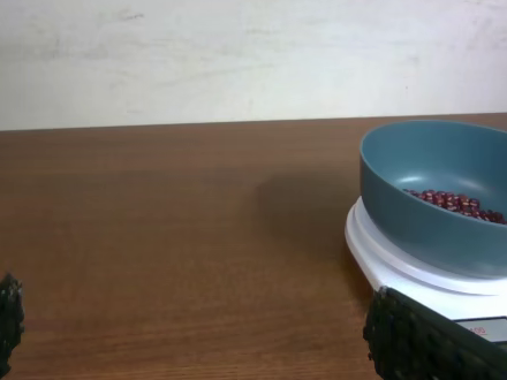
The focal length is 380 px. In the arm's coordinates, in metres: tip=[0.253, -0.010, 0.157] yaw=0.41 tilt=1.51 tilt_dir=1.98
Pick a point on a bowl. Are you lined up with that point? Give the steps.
Bowl: at (481, 161)
Spot straight below the gripper: below the image
Gap right in the image ≈ 0.264 m
Gap up in the image ≈ 0.244 m
Image right, in the arm's axes = (cos(yaw), sin(yaw)) = (cos(0.41), sin(0.41)) = (0.917, 0.399)
Image up, in the arm's axes = (-sin(yaw), cos(yaw)) = (-0.399, 0.917)
Move = gap right * image right + gap up * image up = 0.264 * (0.917, 0.399) + 0.244 * (-0.399, 0.917) = (0.145, 0.329) m
Target = tip + move = (0.253, -0.010) + (0.145, 0.329) = (0.398, 0.319) m
Distance to move = sqrt(0.145^2 + 0.329^2) = 0.360 m
Lined up (within 0.02 m)? 0.360 >= 0.02, so no
